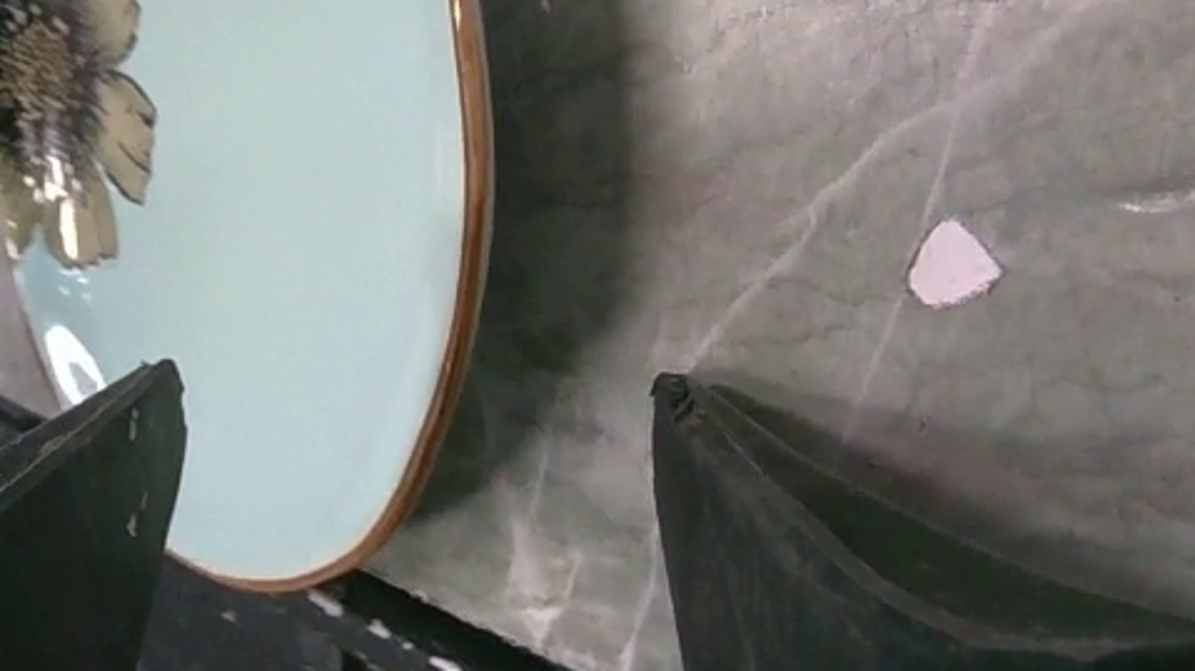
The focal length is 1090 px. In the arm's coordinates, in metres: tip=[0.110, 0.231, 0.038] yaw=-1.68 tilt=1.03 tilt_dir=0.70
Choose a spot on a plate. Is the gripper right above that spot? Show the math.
Plate: at (228, 61)
Where the gripper would land: (456, 380)
Error right in the image: about -0.086 m
Error up in the image: about 0.040 m
Image right, in the arm's axes = (cos(yaw), sin(yaw)) = (cos(-1.68), sin(-1.68)) = (-0.109, -0.994)
Image up, in the arm's axes = (-sin(yaw), cos(yaw)) = (0.994, -0.109)
Move = error right * image right + error up * image up = -0.086 * (-0.109, -0.994) + 0.040 * (0.994, -0.109) = (0.049, 0.081) m
Goal = tip + move = (0.110, 0.231) + (0.049, 0.081) = (0.159, 0.312) m
Length of the move = sqrt(0.049^2 + 0.081^2) = 0.095 m
Lined up (within 0.02 m)? 0.095 >= 0.02, so no
